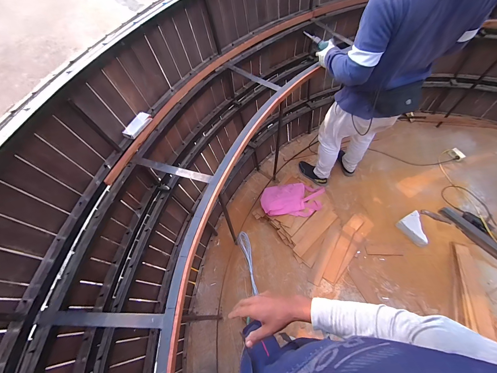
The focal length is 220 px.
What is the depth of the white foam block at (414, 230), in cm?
149.9
